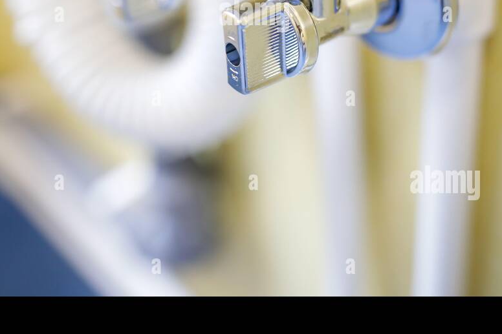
What's the distance to the white plastic pipe at (462,90) from the camera position? No need to be exact.
Approx. 30cm
Work out how far pixel (343,165) is from the camera's viewpoint. No need to be exact.
Approx. 36cm
What's the front-to-back distance from pixel (457,55) to pixel (169,239), relative to the camera? No need to be exact.
Approx. 19cm
Please report the distance between the lens and the white pvc pipe at (343,165). No need to be exact.
Approx. 36cm
Pixel (408,159) is how far from the camera? No need to be exact.
Approx. 36cm
